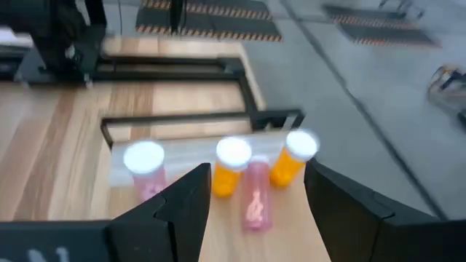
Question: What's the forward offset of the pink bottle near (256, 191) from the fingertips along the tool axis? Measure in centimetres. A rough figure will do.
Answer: 9 cm.

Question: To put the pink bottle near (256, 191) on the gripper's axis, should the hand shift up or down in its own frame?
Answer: Down.

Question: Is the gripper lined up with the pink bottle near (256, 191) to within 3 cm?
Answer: No.

